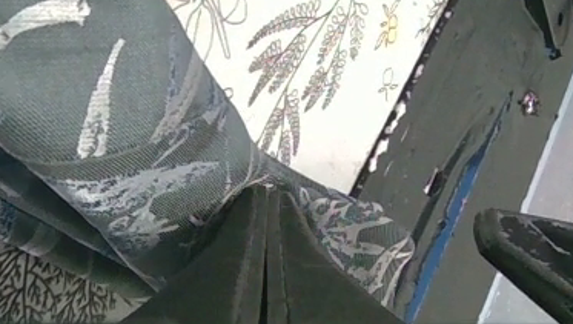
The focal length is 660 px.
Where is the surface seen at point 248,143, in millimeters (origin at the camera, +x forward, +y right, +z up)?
(134, -8, 4)

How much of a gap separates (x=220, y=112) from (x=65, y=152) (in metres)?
0.033

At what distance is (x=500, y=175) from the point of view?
282 mm

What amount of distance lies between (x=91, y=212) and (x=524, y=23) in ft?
0.755

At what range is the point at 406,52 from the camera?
21.2 cm

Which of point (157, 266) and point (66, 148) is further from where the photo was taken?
point (157, 266)

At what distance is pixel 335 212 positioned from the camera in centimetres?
15.5

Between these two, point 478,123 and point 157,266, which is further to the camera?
point 478,123

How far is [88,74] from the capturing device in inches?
3.87

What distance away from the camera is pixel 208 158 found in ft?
0.399

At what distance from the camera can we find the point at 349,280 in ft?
0.308

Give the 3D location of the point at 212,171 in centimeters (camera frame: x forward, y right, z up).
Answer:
(12.3, -1.4, -0.2)

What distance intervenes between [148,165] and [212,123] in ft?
0.052

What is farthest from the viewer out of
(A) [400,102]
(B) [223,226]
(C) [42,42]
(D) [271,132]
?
(A) [400,102]

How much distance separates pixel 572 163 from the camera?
14.21 inches

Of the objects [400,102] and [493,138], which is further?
[493,138]

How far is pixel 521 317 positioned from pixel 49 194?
0.277 m

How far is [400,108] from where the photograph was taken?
213 mm

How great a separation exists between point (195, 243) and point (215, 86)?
3.0cm

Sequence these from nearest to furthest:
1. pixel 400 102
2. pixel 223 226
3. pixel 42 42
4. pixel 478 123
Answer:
pixel 42 42, pixel 223 226, pixel 400 102, pixel 478 123

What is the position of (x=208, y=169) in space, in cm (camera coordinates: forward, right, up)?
(12.2, -1.5, -0.1)

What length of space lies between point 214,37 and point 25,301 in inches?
2.62

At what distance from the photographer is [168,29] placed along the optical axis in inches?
4.25
